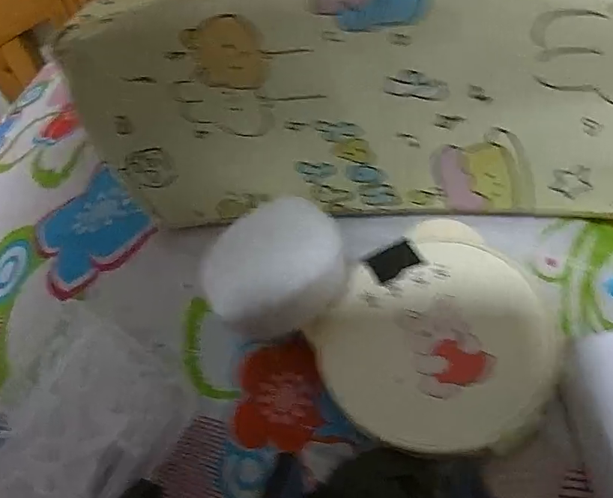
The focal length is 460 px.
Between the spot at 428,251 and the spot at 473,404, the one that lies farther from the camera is the spot at 428,251.
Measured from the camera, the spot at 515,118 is 5 inches away.
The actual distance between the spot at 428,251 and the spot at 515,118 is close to 2 inches.
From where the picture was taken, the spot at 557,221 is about 6 inches away.
